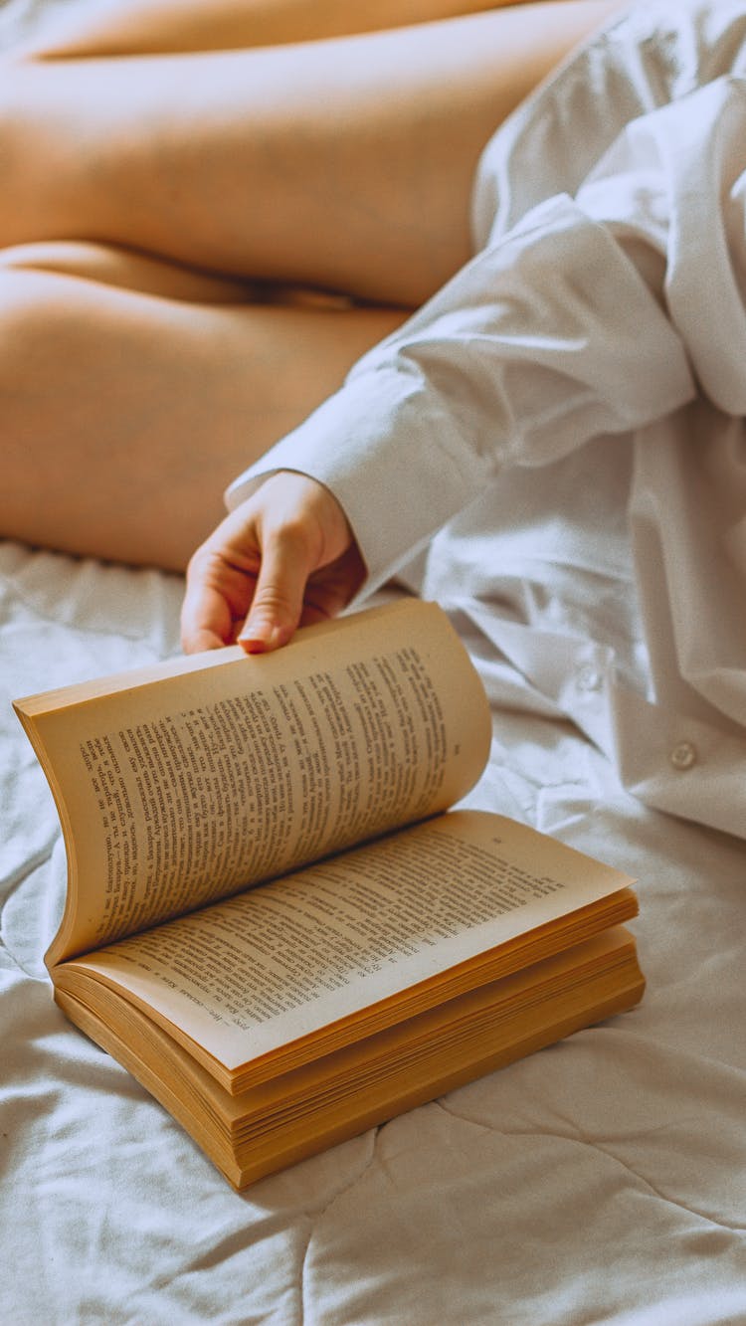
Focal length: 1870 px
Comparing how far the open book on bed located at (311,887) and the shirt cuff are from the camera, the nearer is the open book on bed.
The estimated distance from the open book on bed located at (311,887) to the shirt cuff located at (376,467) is 18.7 centimeters.
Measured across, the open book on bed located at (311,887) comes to 18.1 centimeters.
